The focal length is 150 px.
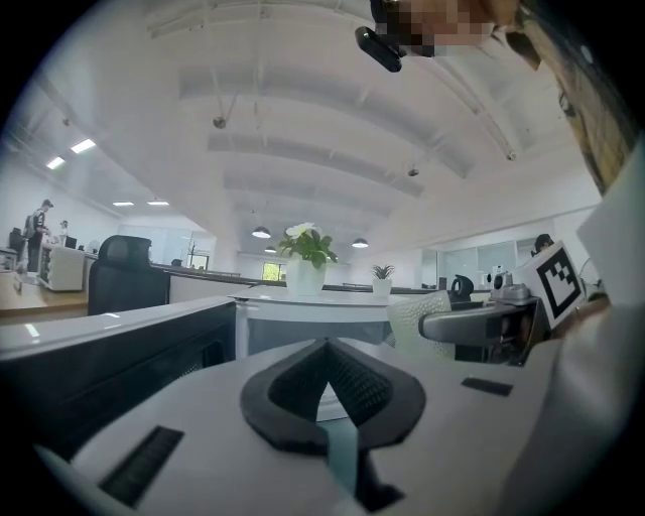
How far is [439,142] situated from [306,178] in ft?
9.737

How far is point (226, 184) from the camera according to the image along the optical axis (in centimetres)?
343.8

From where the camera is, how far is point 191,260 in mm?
3909

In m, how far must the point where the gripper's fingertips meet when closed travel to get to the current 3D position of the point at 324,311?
0.122

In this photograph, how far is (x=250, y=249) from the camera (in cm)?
548.6

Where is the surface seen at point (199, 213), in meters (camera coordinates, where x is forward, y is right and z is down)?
(3.659, -3.720, -1.372)

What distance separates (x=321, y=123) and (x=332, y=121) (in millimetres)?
182

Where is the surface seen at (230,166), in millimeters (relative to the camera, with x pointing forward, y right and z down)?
(2964, -2251, -2217)

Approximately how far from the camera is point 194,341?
96 millimetres

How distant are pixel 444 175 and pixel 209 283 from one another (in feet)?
14.443

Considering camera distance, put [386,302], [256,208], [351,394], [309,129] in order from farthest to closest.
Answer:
[256,208], [309,129], [386,302], [351,394]

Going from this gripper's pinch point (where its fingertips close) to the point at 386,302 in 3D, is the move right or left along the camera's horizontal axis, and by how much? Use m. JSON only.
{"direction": "right", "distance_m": 0.114}

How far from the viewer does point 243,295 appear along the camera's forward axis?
216 mm

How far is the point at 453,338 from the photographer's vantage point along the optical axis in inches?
3.81

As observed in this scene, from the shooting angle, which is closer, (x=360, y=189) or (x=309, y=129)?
(x=309, y=129)

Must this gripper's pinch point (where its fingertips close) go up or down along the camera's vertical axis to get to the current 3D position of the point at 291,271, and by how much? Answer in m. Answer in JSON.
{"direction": "up", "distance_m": 0.030}

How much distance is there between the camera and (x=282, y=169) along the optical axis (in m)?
3.237

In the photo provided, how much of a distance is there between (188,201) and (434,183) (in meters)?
6.524

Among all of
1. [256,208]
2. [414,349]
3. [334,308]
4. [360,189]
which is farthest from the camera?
[256,208]

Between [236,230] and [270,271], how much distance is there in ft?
6.517

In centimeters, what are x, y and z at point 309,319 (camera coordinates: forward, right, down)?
(22.3, -2.2, 9.3)

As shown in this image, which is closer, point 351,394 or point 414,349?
point 351,394

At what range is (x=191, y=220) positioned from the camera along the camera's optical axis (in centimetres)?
356.6

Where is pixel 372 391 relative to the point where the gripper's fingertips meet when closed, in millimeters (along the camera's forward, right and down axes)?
(-53, 15, 9)

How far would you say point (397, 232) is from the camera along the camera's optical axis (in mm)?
4510

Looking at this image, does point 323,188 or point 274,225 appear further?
point 274,225

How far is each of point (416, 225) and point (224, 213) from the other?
5762mm
